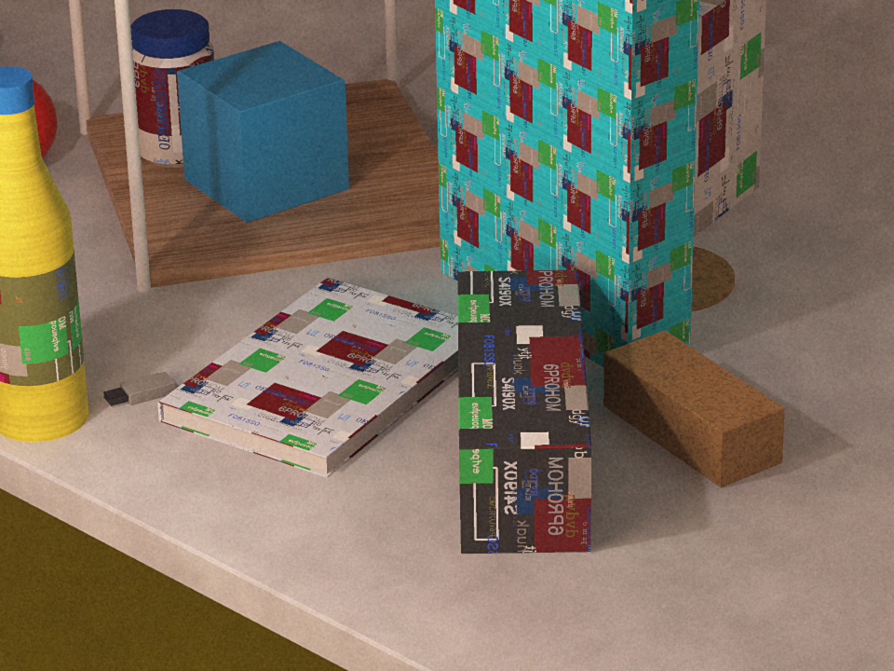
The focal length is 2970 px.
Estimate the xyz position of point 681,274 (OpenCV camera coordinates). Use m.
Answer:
(0.147, -0.038, 1.861)

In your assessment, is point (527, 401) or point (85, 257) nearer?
point (527, 401)

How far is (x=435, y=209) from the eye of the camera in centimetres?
205.1

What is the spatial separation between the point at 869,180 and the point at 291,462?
1.753 ft

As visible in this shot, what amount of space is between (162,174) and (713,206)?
0.390 meters

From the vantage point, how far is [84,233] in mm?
2055

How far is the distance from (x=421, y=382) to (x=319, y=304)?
116mm

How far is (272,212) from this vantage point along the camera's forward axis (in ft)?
6.713

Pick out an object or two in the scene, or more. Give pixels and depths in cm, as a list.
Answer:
- plug [141,390]: 185.4 cm

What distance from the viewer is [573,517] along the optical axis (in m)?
1.692

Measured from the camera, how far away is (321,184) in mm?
2062

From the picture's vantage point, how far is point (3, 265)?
5.769 ft

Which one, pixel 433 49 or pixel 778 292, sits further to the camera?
pixel 433 49

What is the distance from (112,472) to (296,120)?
346 mm

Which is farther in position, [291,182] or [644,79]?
[291,182]

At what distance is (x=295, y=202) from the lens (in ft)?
6.742

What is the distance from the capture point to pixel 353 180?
6.860 ft

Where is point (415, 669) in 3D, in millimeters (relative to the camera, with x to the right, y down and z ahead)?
(-17, 181, 1614)
